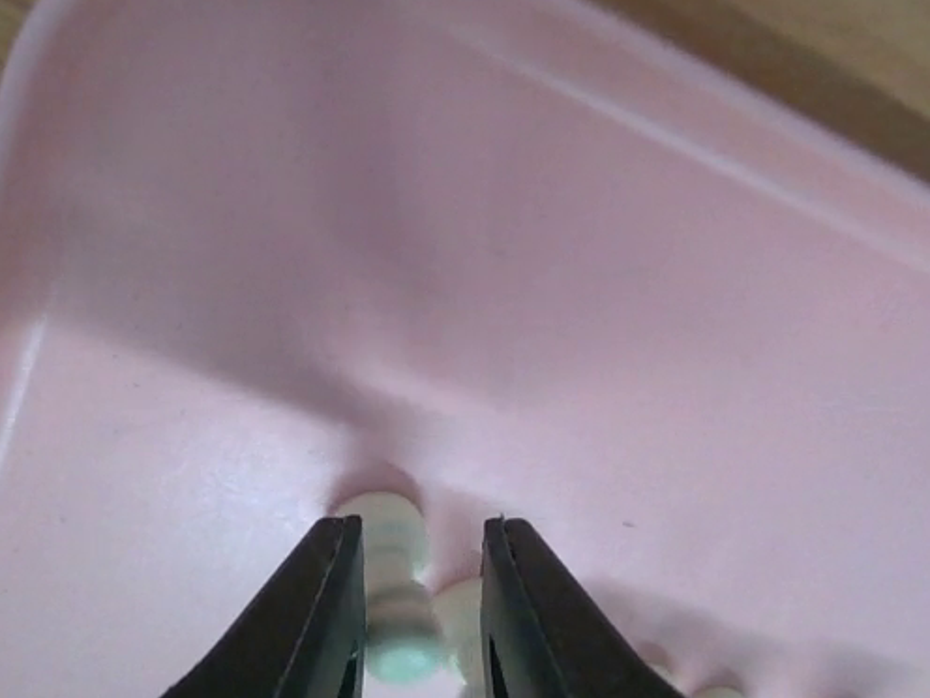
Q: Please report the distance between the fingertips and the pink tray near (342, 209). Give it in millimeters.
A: ~49 mm
